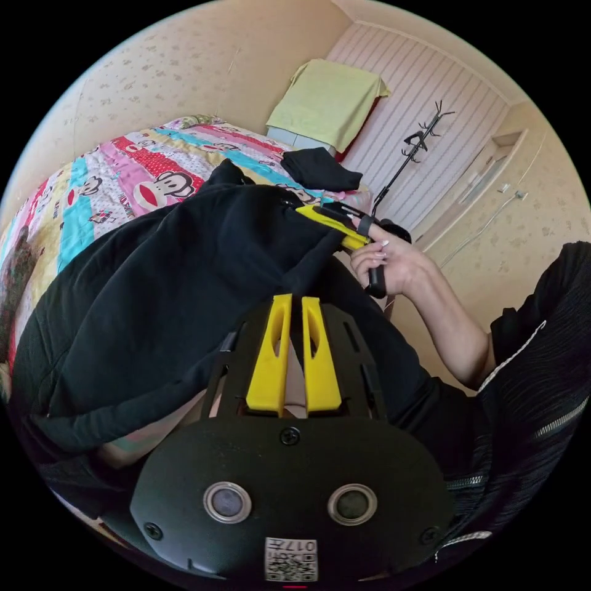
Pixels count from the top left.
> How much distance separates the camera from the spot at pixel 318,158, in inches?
25.7 inches
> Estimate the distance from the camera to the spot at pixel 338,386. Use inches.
2.7 inches
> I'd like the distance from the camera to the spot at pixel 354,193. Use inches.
28.7 inches
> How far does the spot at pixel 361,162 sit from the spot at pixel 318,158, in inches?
75.9 inches
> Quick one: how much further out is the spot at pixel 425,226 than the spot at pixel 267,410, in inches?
73.9 inches
